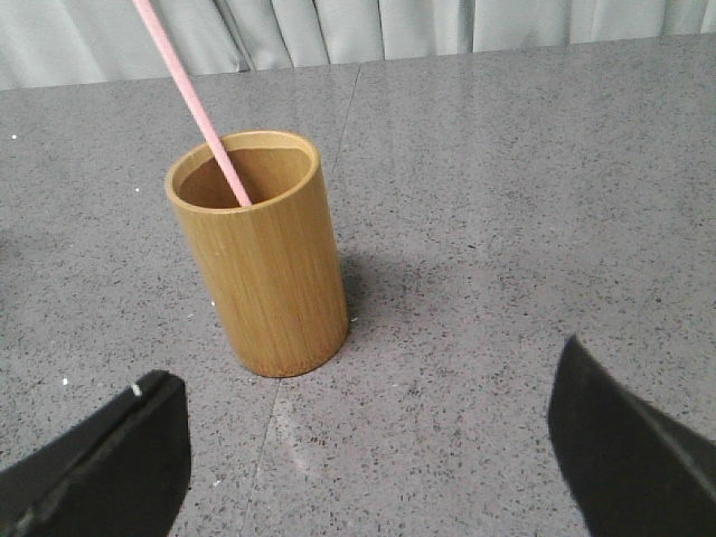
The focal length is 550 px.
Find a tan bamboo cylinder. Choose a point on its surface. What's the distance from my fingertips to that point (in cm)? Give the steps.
Where the fingertips would meet: at (368, 406), depth ≈ 11.7 cm
Tan bamboo cylinder: at (274, 270), depth ≈ 28.8 cm
Forward = object depth - fingertip depth = 28.8 - 11.7 = 17.1 cm
Right of the fingertips ≈ -4.5 cm
Down from the fingertips ≈ -2.4 cm
Total distance = √(forward² + right² + down²) = √(17.1² + (-4.5)² + (-2.4)²) = 17.8 cm
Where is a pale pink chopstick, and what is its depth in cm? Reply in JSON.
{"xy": [192, 103], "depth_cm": 30.3}
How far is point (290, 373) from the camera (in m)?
0.342
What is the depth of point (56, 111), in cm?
70.6
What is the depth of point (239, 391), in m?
0.343
